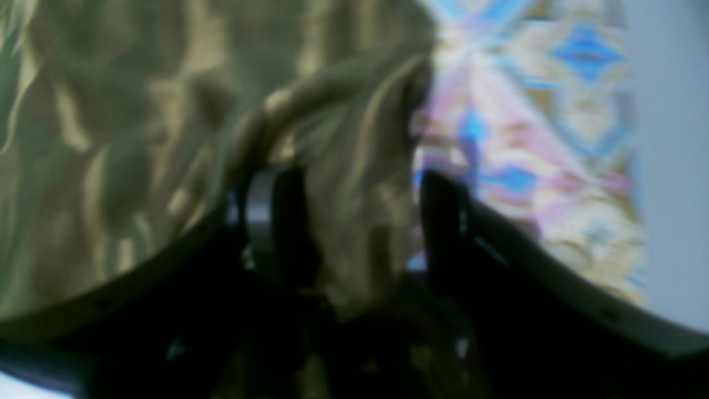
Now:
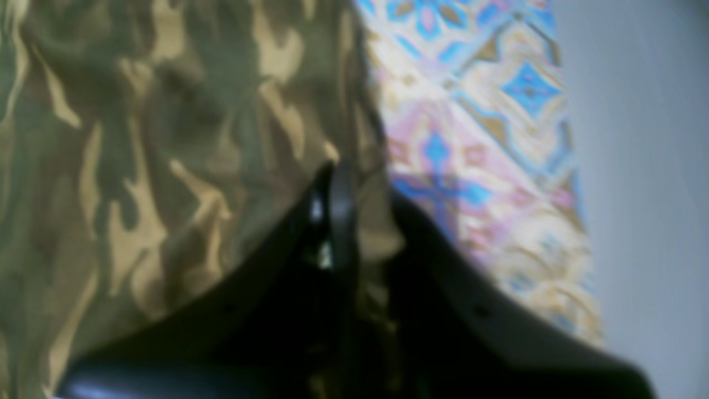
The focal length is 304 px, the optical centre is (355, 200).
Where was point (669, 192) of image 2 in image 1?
out of view
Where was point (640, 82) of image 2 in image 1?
out of view
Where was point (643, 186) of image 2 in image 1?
out of view
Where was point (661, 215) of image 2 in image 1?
out of view
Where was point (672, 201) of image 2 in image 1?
out of view
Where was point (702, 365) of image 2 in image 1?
out of view
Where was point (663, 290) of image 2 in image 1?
out of view
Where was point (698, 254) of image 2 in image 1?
out of view
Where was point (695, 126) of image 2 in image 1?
out of view
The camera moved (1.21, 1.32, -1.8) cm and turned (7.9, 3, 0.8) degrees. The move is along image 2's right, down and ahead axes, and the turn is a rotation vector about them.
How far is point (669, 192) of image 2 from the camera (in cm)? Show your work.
Match in image 1: out of view, so can't triangulate
Depth ≈ 18.8 cm
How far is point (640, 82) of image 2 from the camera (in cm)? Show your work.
Match in image 1: out of view, so can't triangulate
Depth ≈ 21.1 cm
